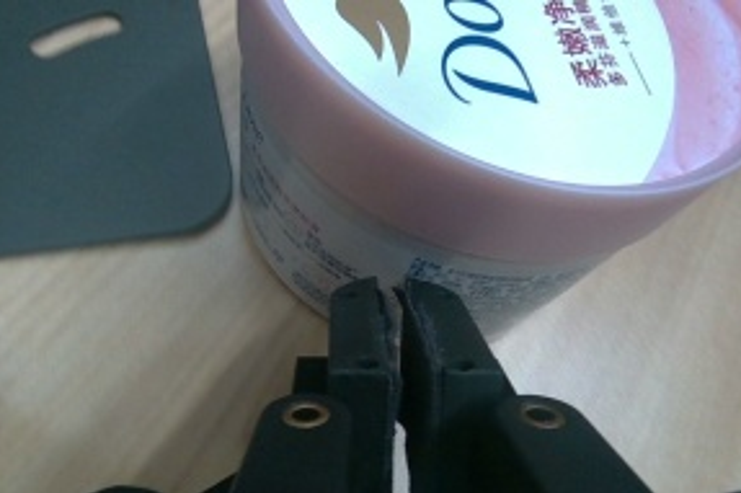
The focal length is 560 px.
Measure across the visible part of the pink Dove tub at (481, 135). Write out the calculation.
True size: about 8.8 cm
Opposite edges: (243, 167), (739, 167)
Size in the image = 739 - 243 = 496 px
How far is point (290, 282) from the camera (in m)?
0.135
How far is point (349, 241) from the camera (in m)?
0.092
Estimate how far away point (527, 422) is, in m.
0.071
